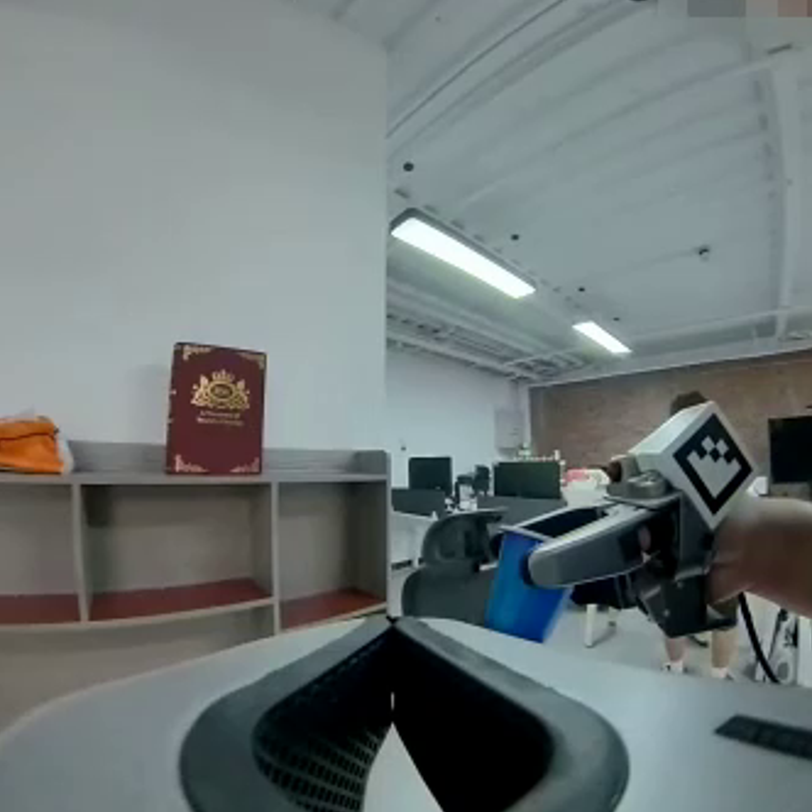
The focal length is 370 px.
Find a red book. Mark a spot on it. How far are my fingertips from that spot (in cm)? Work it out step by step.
Where the fingertips would meet: pixel (411, 607), depth ≈ 11.0 cm
Red book: pixel (216, 385), depth ≈ 60.0 cm
Ahead = object depth - fingertip depth = 60.0 - 11.0 = 49.0 cm
Right of the fingertips ≈ -30.1 cm
Down from the fingertips ≈ -14.4 cm
Straight-line distance = sqrt(ahead^2 + right^2 + down^2) = sqrt(49.0^2 + (-30.1)^2 + (-14.4)^2) = 59.3 cm
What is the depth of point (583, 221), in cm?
215.4
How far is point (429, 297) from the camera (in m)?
3.375
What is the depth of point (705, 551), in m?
0.193
